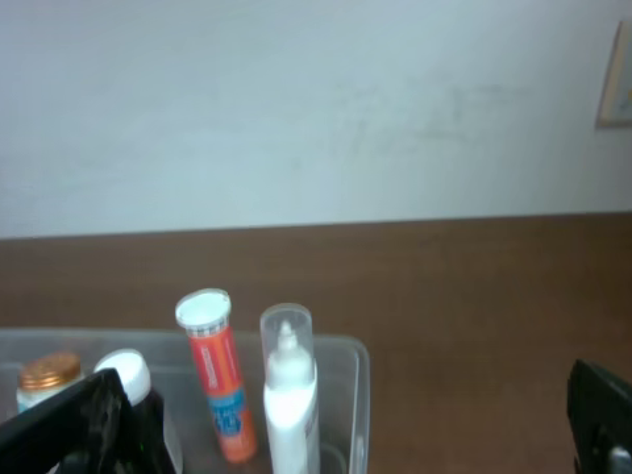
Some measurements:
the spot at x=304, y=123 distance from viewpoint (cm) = 59.3
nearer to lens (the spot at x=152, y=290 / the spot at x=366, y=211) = spot at x=152, y=290
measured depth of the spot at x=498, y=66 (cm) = 53.4
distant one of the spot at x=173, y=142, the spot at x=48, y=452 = spot at x=173, y=142
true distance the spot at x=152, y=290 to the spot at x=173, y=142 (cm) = 21.8
